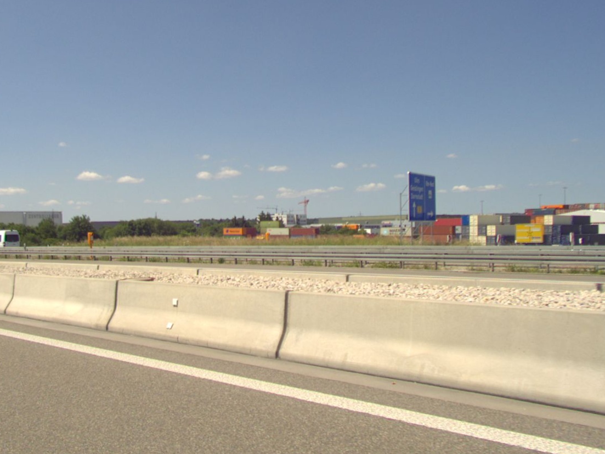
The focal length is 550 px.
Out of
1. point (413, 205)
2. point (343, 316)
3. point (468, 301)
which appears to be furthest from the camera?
point (413, 205)

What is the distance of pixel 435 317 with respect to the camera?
5.98 meters

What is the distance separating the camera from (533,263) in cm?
2293

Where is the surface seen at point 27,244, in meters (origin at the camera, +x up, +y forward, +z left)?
(-1.78, 54.46, 29.07)

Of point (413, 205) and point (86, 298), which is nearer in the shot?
point (86, 298)

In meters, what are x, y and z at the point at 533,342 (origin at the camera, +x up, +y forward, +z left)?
(-1.05, 5.48, -2.13)

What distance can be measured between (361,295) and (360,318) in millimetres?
252

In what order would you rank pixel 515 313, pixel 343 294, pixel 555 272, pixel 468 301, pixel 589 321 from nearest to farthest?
pixel 589 321 → pixel 515 313 → pixel 468 301 → pixel 343 294 → pixel 555 272

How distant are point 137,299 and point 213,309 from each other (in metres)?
1.69

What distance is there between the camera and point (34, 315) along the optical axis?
9945 millimetres

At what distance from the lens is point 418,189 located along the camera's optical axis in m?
40.0

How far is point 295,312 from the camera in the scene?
22.7ft

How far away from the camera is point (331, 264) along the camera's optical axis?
1183 inches

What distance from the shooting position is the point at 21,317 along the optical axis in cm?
1024

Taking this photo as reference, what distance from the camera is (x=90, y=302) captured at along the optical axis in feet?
30.4

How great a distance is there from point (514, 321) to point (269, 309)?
2908mm

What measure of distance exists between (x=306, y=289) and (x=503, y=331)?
2943 millimetres

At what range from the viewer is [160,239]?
5854cm

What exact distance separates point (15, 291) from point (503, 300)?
9.22 m

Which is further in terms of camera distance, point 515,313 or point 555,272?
point 555,272

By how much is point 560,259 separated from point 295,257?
11984mm

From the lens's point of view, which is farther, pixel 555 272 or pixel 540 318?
pixel 555 272

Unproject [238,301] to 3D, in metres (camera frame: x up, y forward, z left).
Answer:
(-0.99, 7.46, 0.89)
